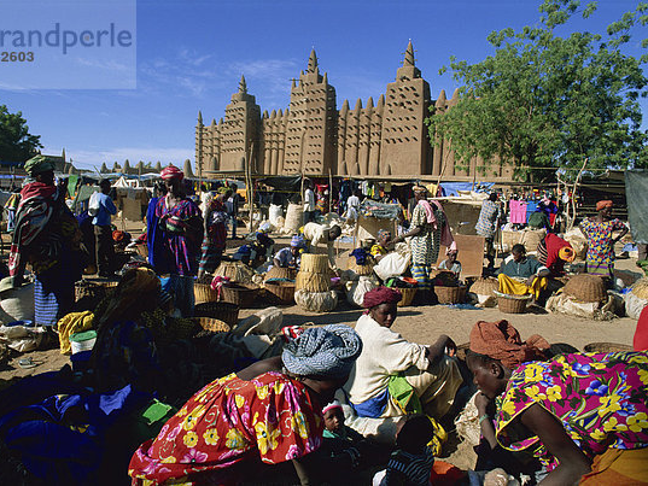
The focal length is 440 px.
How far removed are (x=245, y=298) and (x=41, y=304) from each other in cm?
246

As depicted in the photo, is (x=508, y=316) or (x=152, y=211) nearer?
(x=152, y=211)

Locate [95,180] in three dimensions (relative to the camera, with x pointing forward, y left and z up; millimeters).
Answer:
(20186, 10617, 2921)

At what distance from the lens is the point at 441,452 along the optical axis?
116 inches

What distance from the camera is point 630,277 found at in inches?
325

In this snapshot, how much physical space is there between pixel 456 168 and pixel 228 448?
2297 cm

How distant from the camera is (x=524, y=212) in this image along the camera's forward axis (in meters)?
14.4

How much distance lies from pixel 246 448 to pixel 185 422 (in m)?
0.27

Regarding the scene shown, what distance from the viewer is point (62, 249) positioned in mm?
4236

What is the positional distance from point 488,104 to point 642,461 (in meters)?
20.1

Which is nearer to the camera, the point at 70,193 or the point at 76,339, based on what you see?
the point at 76,339

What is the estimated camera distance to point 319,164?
30.5 m

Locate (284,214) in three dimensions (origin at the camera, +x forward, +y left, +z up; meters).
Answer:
(19.53, 1.78, 1.30)

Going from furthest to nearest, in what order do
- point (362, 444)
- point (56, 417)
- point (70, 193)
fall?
point (70, 193), point (362, 444), point (56, 417)

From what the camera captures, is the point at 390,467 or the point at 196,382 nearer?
the point at 390,467

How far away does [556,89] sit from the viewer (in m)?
18.9

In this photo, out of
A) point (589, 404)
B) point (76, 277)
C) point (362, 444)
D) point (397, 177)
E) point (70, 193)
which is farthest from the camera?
point (397, 177)

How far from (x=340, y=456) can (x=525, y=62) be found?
70.2ft

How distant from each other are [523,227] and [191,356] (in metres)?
14.1

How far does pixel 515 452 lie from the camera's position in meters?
2.24

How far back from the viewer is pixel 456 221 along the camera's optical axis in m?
13.9

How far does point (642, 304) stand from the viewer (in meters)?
6.27

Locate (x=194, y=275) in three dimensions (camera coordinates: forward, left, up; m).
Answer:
(4.80, 1.42, -0.36)
